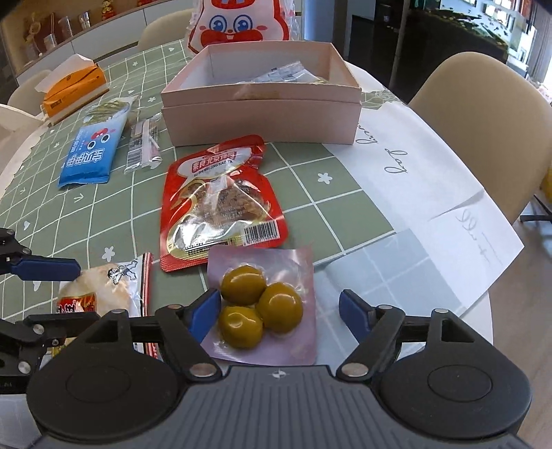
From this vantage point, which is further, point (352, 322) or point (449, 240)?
point (449, 240)

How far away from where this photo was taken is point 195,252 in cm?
17.6

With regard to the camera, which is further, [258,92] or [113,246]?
[258,92]

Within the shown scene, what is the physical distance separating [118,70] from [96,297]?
0.619 metres

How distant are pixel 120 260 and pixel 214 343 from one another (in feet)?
0.365

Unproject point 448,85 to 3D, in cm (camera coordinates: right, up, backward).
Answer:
(42.5, 37.0, -46.1)

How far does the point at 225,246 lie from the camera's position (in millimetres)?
174

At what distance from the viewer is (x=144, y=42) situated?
0.651 m

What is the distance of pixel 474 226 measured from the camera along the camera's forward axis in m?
0.194

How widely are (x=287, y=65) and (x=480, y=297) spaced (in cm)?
37.0

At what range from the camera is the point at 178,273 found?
0.569 ft

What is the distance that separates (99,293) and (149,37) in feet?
3.159

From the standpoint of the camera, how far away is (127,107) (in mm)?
264

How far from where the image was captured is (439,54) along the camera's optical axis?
52.33 inches

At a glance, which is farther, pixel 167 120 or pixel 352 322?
pixel 167 120

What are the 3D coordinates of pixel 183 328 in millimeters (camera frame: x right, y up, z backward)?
(-32, -32, -77)

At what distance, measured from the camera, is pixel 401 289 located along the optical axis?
163 millimetres
